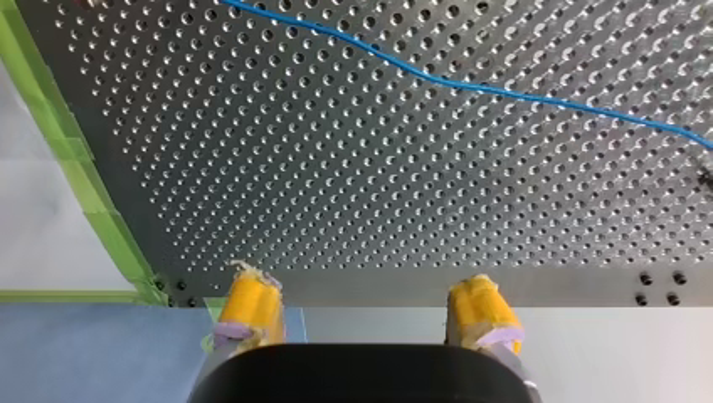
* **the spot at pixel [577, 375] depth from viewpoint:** 91.7 cm.
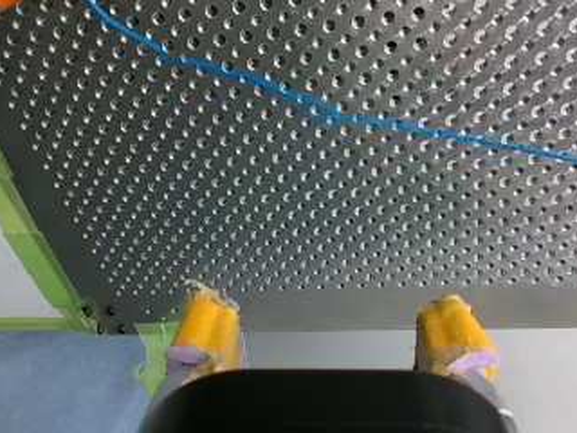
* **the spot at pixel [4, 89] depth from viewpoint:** 45.7 cm.
